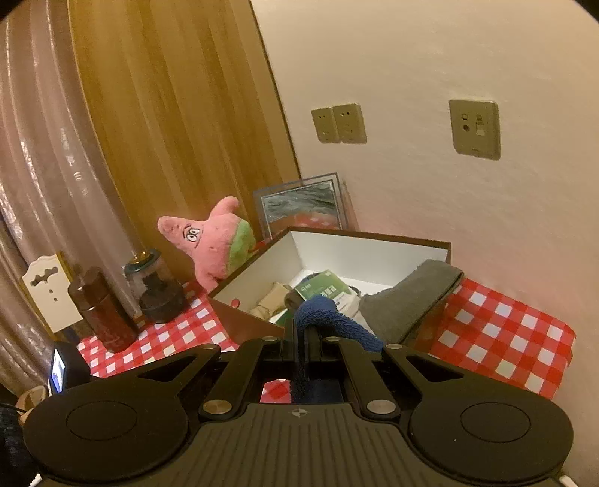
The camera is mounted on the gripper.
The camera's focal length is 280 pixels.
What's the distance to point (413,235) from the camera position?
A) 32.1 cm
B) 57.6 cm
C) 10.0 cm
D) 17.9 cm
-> B
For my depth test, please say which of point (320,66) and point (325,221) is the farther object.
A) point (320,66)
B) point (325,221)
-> B
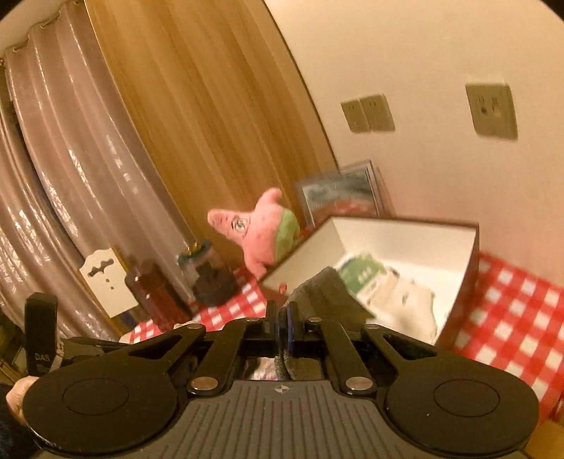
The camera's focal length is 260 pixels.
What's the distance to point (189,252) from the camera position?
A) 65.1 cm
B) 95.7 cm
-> A
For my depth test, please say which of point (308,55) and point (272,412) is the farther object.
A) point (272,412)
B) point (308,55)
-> B
